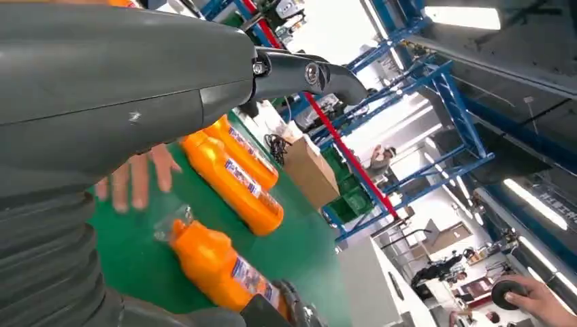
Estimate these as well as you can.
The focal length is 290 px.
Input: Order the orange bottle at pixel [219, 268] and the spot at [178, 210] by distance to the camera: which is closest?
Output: the orange bottle at pixel [219, 268]
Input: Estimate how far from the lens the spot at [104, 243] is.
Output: about 321 mm
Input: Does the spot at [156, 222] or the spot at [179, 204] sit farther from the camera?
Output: the spot at [179, 204]
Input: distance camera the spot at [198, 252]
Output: about 354 mm
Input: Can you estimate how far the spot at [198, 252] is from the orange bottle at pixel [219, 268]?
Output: about 32 mm
